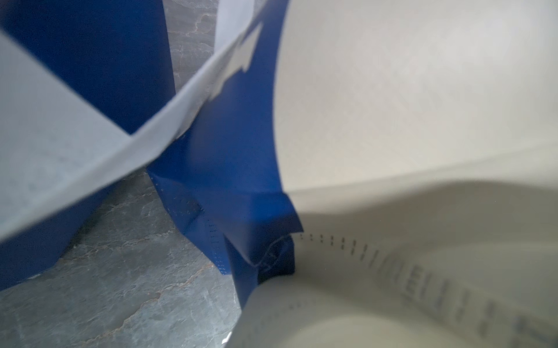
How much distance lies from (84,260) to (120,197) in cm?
5.4

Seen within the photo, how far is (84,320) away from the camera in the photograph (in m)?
0.154

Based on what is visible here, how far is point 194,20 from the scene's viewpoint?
0.912 ft

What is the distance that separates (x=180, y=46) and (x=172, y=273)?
26.0cm

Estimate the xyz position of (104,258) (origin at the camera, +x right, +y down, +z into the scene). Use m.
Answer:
(-0.150, 0.068, 0.169)

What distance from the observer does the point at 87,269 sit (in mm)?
163

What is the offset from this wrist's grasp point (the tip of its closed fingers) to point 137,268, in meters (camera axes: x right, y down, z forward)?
(-0.125, 0.028, 0.079)

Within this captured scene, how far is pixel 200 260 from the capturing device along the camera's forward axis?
193 millimetres

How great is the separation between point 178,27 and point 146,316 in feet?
1.050

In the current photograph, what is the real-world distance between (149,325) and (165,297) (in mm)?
21

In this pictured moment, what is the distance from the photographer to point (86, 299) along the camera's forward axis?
0.518 feet

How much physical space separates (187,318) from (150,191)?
0.387 feet

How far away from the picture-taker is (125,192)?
18.8cm

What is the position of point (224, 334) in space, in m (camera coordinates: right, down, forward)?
(-0.049, 0.139, 0.183)

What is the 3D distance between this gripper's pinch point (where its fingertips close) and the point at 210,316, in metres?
0.130

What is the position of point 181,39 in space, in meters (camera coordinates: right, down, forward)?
(-0.128, -0.173, 0.262)

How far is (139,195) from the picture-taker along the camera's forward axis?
192 millimetres

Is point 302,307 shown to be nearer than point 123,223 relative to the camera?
Yes

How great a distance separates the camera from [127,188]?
190 millimetres

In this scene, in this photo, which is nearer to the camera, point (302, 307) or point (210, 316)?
point (302, 307)

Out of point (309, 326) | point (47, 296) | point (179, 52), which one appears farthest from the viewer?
point (179, 52)

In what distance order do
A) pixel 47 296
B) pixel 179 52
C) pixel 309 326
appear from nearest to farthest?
pixel 309 326
pixel 47 296
pixel 179 52

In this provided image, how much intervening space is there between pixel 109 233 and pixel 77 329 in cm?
6.8

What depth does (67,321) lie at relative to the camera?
0.151m

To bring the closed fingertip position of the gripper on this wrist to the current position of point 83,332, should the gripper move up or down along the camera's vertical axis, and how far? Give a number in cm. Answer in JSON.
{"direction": "down", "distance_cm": 6.5}

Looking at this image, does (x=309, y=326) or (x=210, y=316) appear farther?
(x=210, y=316)

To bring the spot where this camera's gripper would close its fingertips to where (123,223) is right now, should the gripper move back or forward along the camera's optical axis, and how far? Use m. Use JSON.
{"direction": "forward", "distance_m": 0.086}
